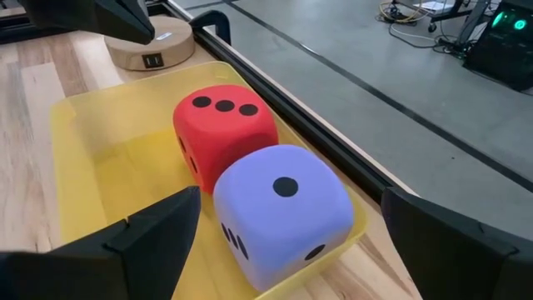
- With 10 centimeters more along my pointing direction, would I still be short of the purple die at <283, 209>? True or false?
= False.
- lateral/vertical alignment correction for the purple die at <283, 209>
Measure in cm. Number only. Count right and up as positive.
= (-0.1, -4.1)
